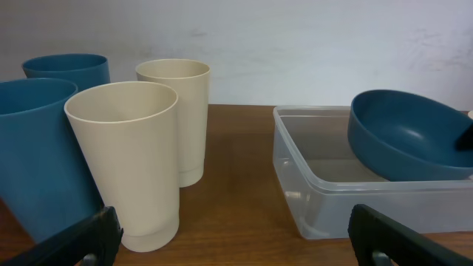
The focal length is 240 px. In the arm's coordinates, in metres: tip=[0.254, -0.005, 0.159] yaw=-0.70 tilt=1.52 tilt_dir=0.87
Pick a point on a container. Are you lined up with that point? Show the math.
Container: pixel (329, 183)
Spot straight below the gripper: below the image
Offset right in the image ≈ 0.094 m
Offset up in the image ≈ 0.113 m
Image right, in the arm's axes = (cos(yaw), sin(yaw)) = (cos(-0.70), sin(-0.70)) = (0.765, -0.644)
Image up, in the arm's axes = (-sin(yaw), cos(yaw)) = (0.644, 0.765)
Move = offset right × image right + offset up × image up = 0.094 × (0.765, -0.644) + 0.113 × (0.644, 0.765) = (0.145, 0.026) m
New position = tip + move = (0.254, -0.005) + (0.145, 0.026) = (0.399, 0.021) m
Length of the move = √(0.145² + 0.026²) = 0.147 m
Lined up (within 0.02 m)? 0.147 ≥ 0.02, so no
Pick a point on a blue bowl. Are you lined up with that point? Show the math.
Blue bowl: pixel (406, 128)
Spot straight below the gripper: below the image
Offset right in the image ≈ 0.269 m
Offset up in the image ≈ 0.262 m
Image right, in the arm's axes = (cos(yaw), sin(yaw)) = (cos(-0.70), sin(-0.70)) = (0.765, -0.644)
Image up, in the arm's axes = (-sin(yaw), cos(yaw)) = (0.644, 0.765)
Move = offset right × image right + offset up × image up = 0.269 × (0.765, -0.644) + 0.262 × (0.644, 0.765) = (0.375, 0.027) m
New position = tip + move = (0.254, -0.005) + (0.375, 0.027) = (0.629, 0.022) m
Length of the move = √(0.375² + 0.027²) = 0.376 m
Lined up (within 0.02 m)? 0.376 ≥ 0.02, so no
